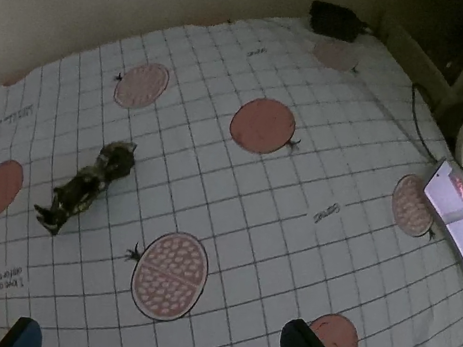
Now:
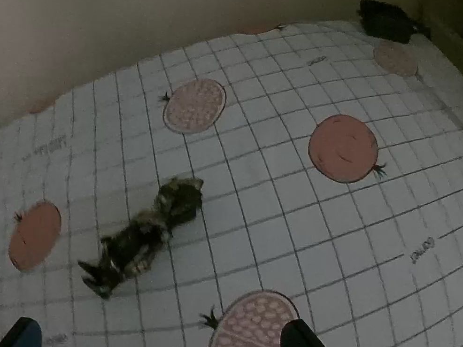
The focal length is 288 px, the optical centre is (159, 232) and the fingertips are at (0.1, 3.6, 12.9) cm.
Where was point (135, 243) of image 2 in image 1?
[79, 191]
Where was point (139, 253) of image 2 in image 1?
[81, 199]
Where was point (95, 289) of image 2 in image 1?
[46, 226]
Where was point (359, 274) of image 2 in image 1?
[262, 226]
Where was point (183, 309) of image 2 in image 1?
[113, 245]
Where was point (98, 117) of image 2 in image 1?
[61, 90]
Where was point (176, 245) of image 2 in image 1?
[112, 195]
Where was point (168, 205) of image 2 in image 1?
[106, 162]
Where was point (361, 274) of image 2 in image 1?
[264, 226]
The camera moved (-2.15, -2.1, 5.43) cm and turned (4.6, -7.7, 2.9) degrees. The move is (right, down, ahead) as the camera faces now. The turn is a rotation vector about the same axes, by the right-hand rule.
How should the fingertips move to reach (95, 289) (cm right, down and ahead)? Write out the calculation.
Same point in image 1: (46, 226)
Lens distortion: small
Without the rotation = (46, 226) rotated by (-4.6, 7.7, -2.9) degrees = (89, 253)
Shift in y = 253 - 289 = -36 px
Pixels from centre = 253 - 232 = 21 px
Depth = (focal length × move down - pixels from centre × move ahead) / shift = (288 × (-2.1) - 21 × 5.43) / (-36) = (-604.8 - 114.03) / (-36) = -718.83 / (-36) = 20.0 cm
Right of the camera ≈ -4.6 cm
Down from the camera ≈ 4.1 cm
Offset = (right, down, depth) - fingertips = (-4.6, 4.1, 20.0) - (0.1, 3.6, 12.9) = (-4.7, 0.5, 7.1) cm
Is that point where the fingertips would close? no
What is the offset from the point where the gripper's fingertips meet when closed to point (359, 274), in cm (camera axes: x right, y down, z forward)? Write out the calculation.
Same point in image 1: (262, 226)
Lens distortion: too large to triangulate
Depth ≈ 15.9 cm
Right of the camera ≈ 13.6 cm
Down from the camera ≈ 2.9 cm
Offset = (right, down, depth) - fingertips = (13.6, 2.9, 15.9) - (0.1, 3.6, 12.9) = (13.5, -0.7, 3.0) cm
Is that point where the fingertips would close? no
